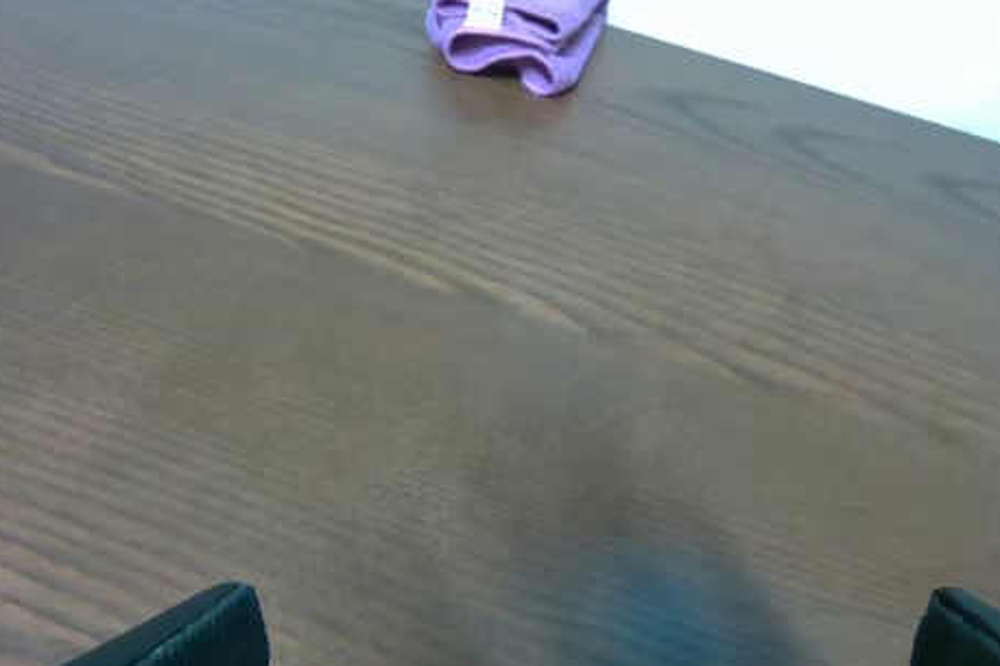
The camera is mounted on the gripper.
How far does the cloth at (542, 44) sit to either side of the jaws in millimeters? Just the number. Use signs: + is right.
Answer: -26
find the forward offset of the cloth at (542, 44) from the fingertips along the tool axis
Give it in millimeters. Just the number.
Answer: 411
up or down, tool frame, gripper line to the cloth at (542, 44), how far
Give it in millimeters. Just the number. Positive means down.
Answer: -62
